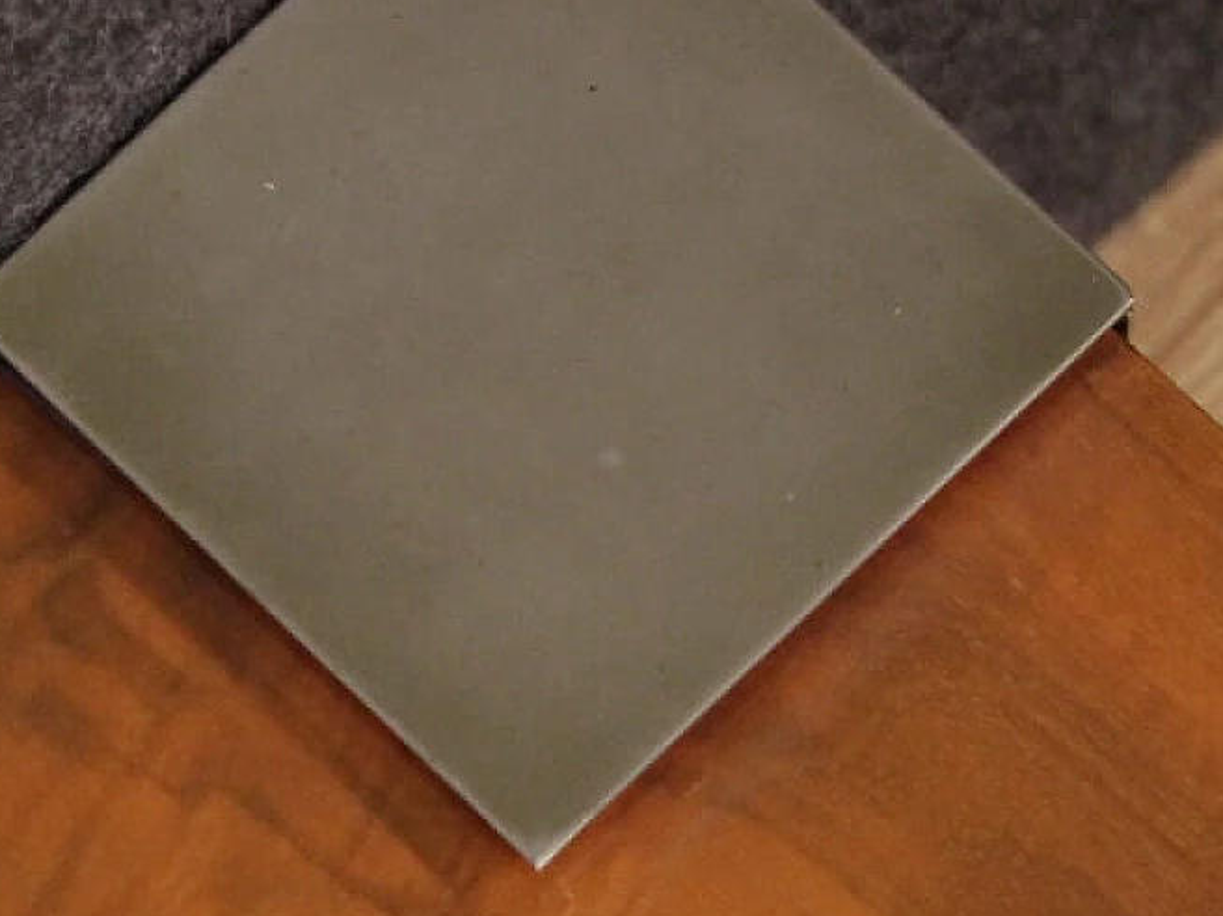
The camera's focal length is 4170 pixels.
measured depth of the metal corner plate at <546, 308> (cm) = 50.4
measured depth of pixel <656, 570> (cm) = 49.8
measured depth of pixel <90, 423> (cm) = 50.2
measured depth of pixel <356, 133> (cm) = 51.0
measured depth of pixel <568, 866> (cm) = 50.1
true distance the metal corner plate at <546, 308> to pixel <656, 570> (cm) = 3.5
